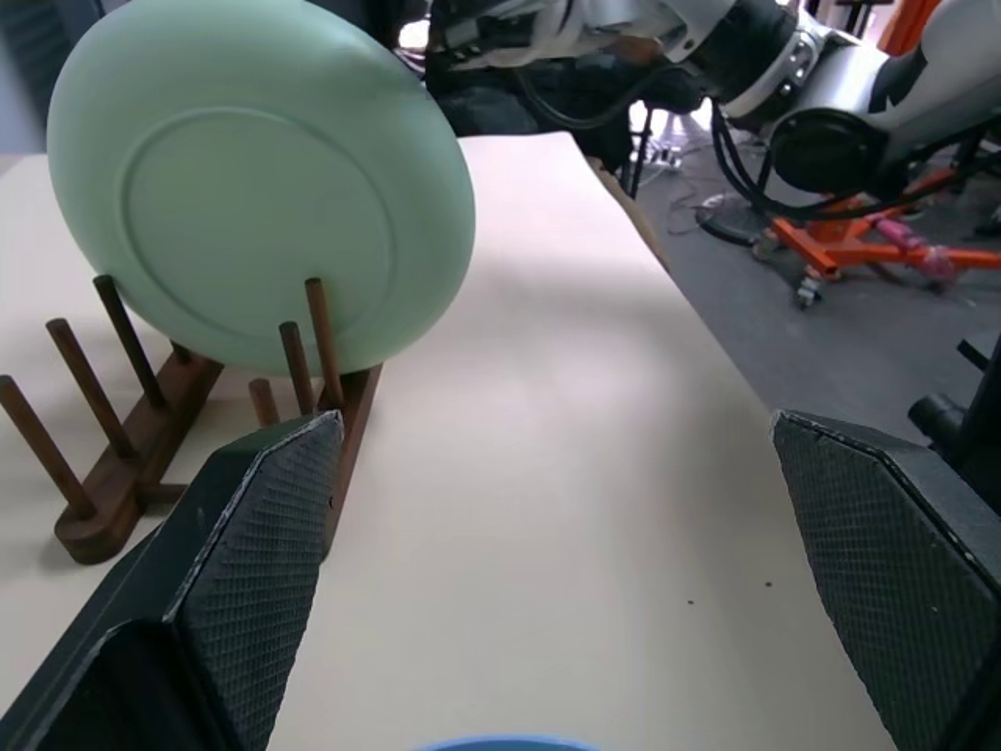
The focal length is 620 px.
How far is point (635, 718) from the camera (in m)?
0.216
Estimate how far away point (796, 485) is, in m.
0.095
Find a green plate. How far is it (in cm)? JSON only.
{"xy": [244, 149], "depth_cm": 23.4}
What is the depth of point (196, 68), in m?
0.216
